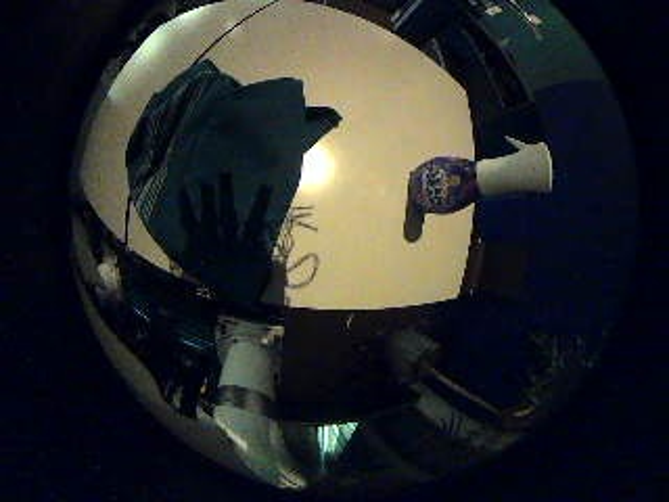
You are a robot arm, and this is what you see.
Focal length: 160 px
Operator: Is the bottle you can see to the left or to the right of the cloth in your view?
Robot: The bottle is to the right of the cloth.
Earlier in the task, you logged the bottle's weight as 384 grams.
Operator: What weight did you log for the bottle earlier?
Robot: I logged the bottle's weight as 384 grams.
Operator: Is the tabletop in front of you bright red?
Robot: No, the tabletop is a pale yellowish colour.
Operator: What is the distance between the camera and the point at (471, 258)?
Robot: Close to 1050 millimeters.
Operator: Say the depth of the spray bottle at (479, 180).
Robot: I'd estimate 177 millimeters.
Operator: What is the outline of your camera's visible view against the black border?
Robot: Roughly circular
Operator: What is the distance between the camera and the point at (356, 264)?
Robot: 271 millimeters, roughly.
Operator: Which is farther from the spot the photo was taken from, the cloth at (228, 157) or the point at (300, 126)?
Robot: The point at (300, 126), I'd say.
